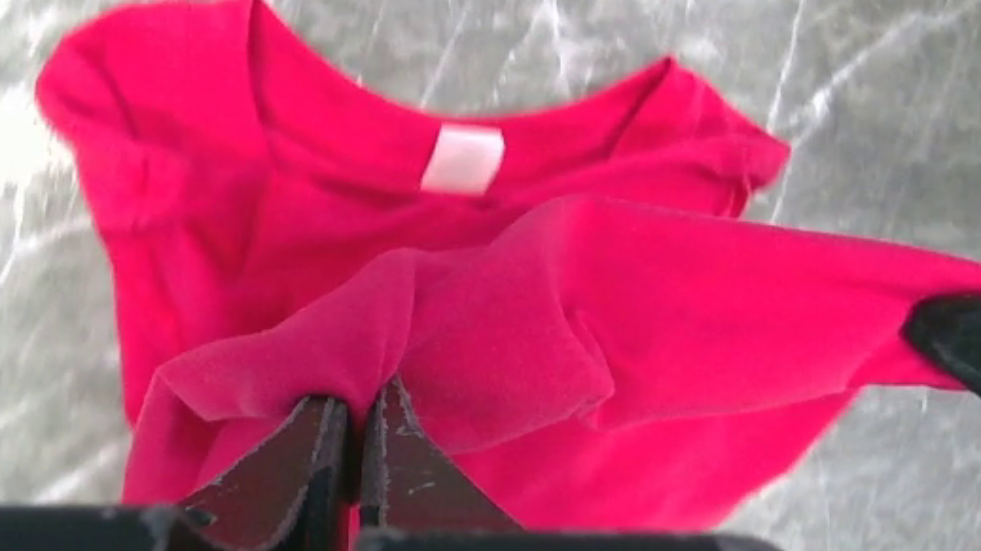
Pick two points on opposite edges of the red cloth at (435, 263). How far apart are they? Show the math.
Real size ≈ 23.2 cm
Edges: (104, 242), (922, 296)
Size in the image = √((922 − 104)² + (296 − 242)²) = 820 px
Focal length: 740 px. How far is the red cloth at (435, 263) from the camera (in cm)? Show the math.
Depth = focal length × real size ÷ size in the image = 740 × 23.2 ÷ 820 = 20.9 cm
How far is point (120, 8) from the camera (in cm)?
22.6
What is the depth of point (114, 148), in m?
0.214
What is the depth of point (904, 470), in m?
0.408
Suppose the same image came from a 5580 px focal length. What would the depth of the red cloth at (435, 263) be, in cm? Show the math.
Depth = focal length × real size ÷ size in the image = 5580 × 23.2 ÷ 820 = 157.9 cm
